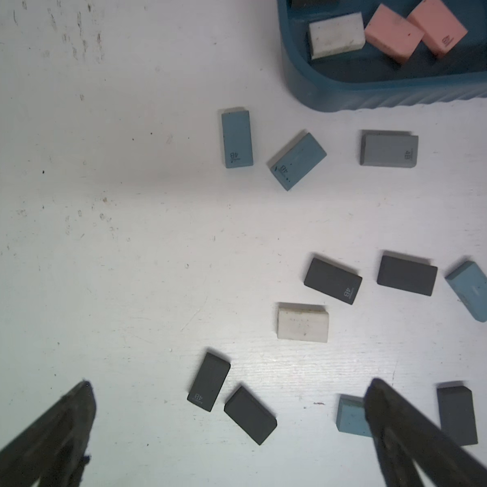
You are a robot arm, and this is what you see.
### The dark eraser at (x=215, y=367) is where the off-white eraser at (x=337, y=36) has to end up. Which way does it move, left or right?
left

### Which side is the dark eraser at (x=215, y=367) on compared to the black eraser at (x=404, y=274) in the image, right or left?
left

### In the camera image, is the dark eraser at (x=215, y=367) up or down from the off-white eraser at (x=337, y=36)?
down

### On the screen, to get to the dark eraser at (x=215, y=367), which vertical direction does the black eraser at (x=404, y=274) need to take?
down

